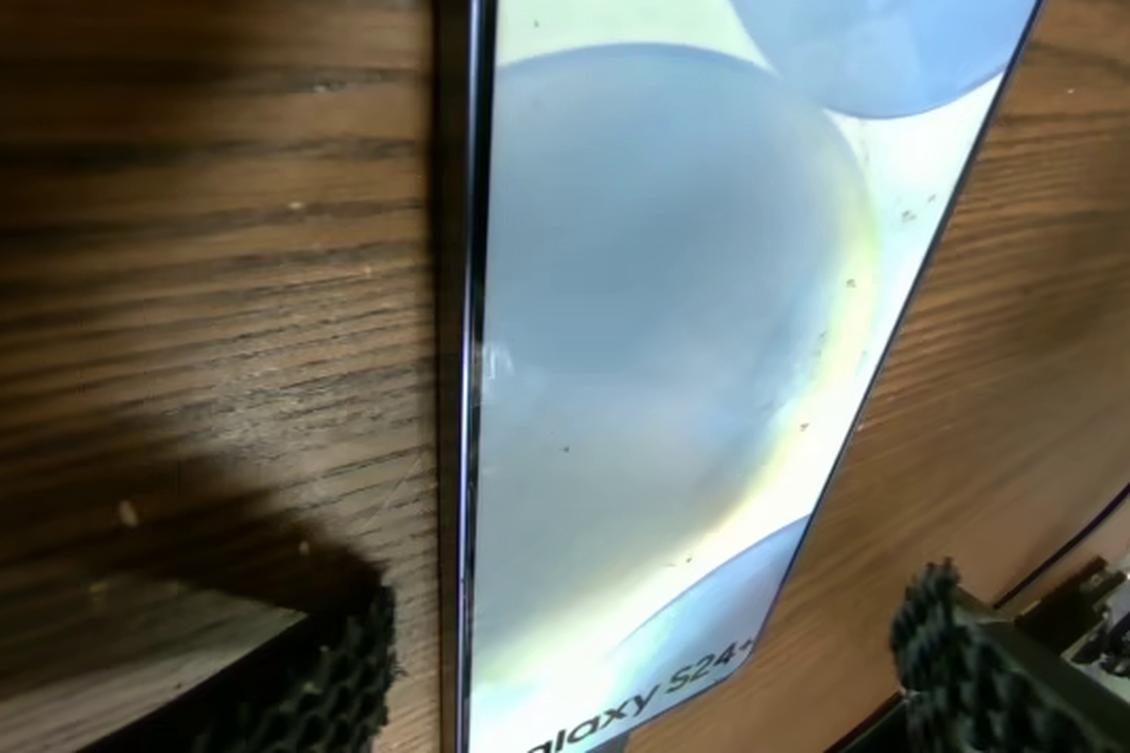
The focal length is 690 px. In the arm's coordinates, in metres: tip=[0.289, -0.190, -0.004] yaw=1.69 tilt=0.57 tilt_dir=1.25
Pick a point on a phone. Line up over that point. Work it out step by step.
Phone: at (705, 147)
Spot straight below the gripper: (570, 549)
Error right in the image ~ 0.019 m
Error up in the image ~ 0.058 m
Image right, in the arm's axes = (cos(yaw), sin(yaw)) = (cos(1.69), sin(1.69)) = (-0.119, 0.993)
Image up, in the arm's axes = (-sin(yaw), cos(yaw)) = (-0.993, -0.119)
Move = error right * image right + error up * image up = 0.019 * (-0.119, 0.993) + 0.058 * (-0.993, -0.119) = (-0.060, 0.012) m
Target = tip + move = (0.289, -0.190) + (-0.060, 0.012) = (0.229, -0.178) m
Distance to move = sqrt((-0.060)**2 + 0.012**2) = 0.061 m
Lined up before moving (within 0.02 m)? 0.061 >= 0.02, so no
